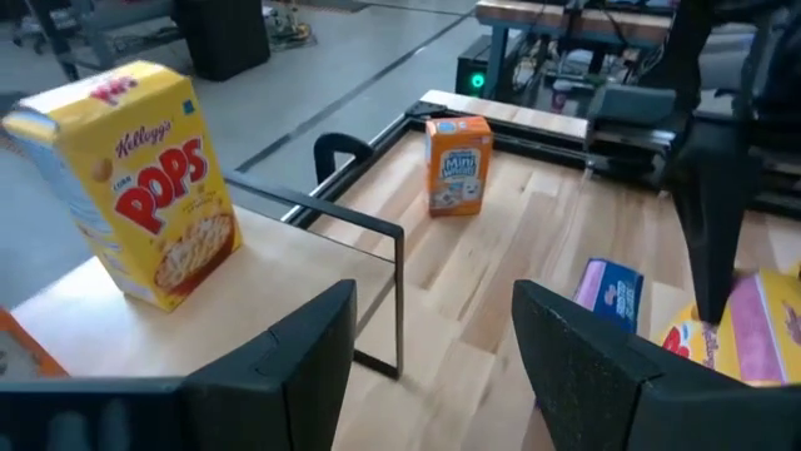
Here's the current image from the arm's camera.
Operator: If the camera pans steadily, which direction, left or right, keeps the yellow cereal box at (x=109, y=132) in view the longest?
Robot: left
Operator: If you were aiming the camera, would you swing it right or left to put the orange box at (x=26, y=361) dead centre?
Robot: left
